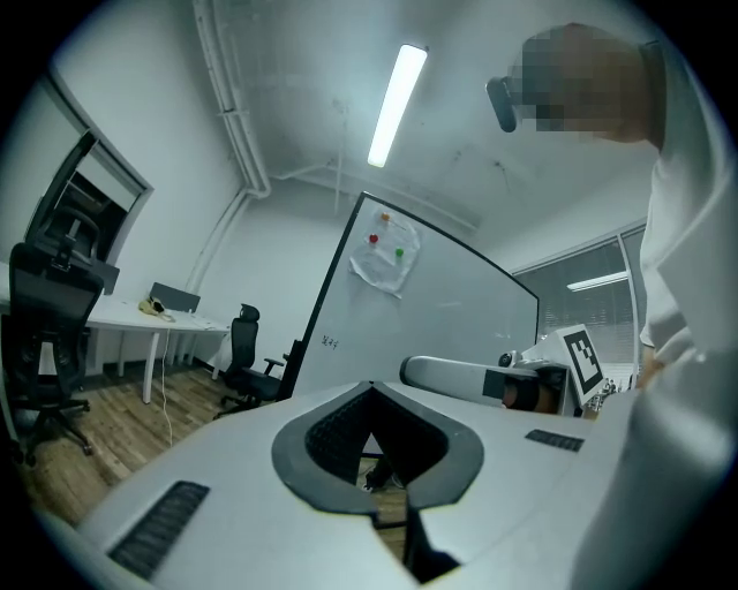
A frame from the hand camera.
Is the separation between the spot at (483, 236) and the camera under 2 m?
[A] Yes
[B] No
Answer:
B
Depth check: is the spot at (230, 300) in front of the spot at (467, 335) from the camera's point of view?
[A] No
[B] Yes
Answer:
A
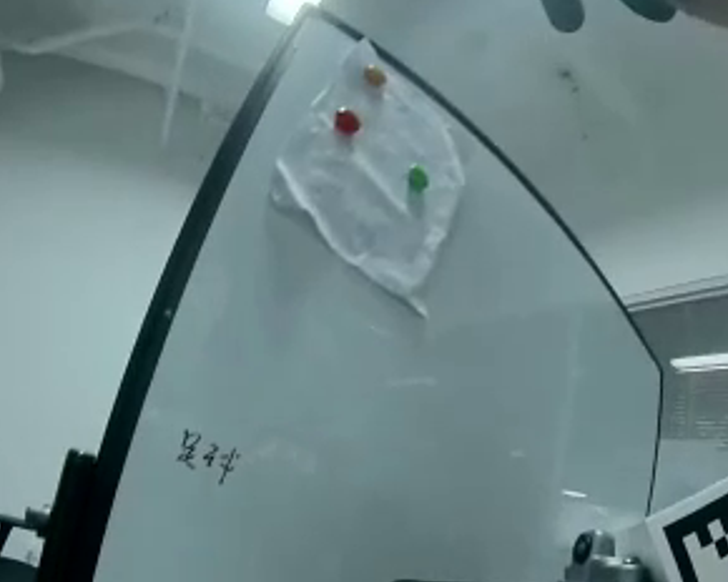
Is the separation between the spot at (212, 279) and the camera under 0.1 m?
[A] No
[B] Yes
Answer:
A
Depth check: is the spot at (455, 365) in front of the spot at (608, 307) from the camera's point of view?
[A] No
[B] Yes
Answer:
B
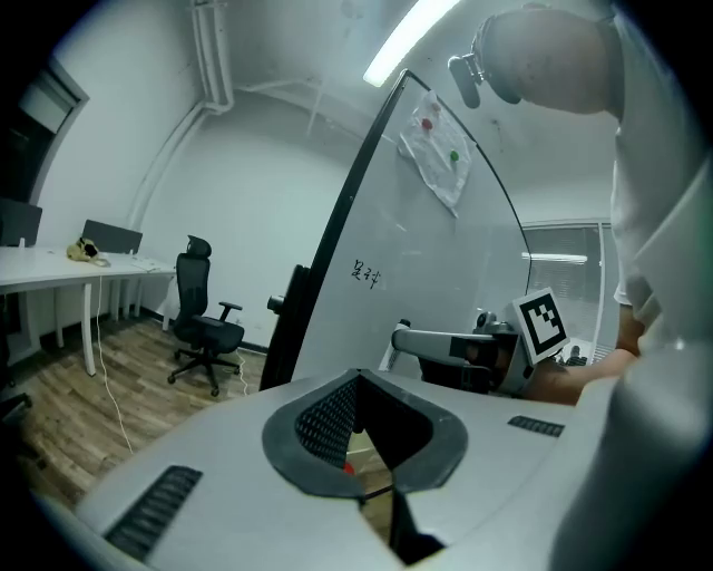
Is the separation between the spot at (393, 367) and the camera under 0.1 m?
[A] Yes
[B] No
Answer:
B
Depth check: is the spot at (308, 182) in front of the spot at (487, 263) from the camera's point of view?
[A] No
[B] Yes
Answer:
A
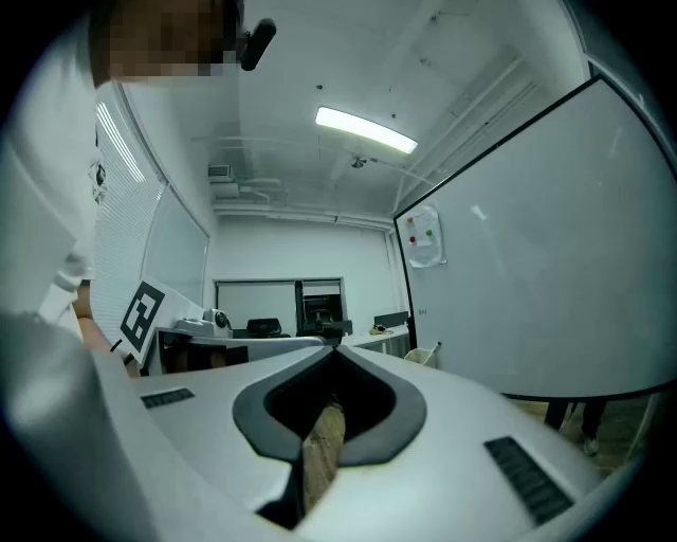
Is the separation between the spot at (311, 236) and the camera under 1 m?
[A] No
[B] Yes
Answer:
A
